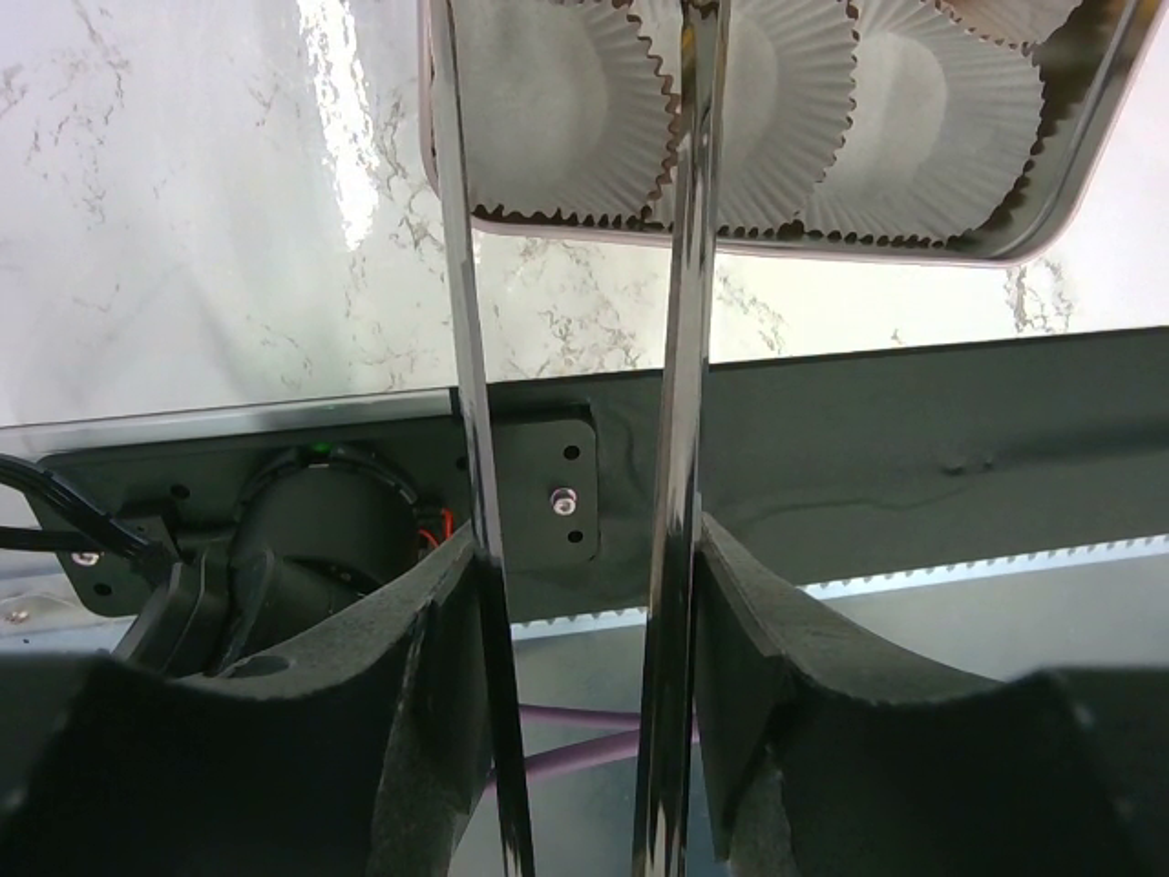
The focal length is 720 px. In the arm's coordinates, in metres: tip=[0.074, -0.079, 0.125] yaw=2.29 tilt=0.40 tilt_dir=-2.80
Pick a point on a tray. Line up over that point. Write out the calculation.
Tray: pixel (1089, 63)
Where the gripper would land: (536, 328)
Offset right in the picture ≈ 0.154 m
Offset up in the picture ≈ 0.085 m
Picture right, in the arm's axes = (cos(yaw), sin(yaw)) = (cos(2.29), sin(2.29)) = (-0.659, 0.752)
Picture up, in the arm's axes = (-sin(yaw), cos(yaw)) = (-0.752, -0.659)
Move = offset right × picture right + offset up × picture up = 0.154 × (-0.659, 0.752) + 0.085 × (-0.752, -0.659) = (-0.165, 0.060) m
Target = tip + move = (0.074, -0.079) + (-0.165, 0.060) = (-0.091, -0.019) m
Distance to move = √((-0.165)² + 0.060²) = 0.176 m
Lined up already (within 0.02 m)? 0.176 ≥ 0.02, so no
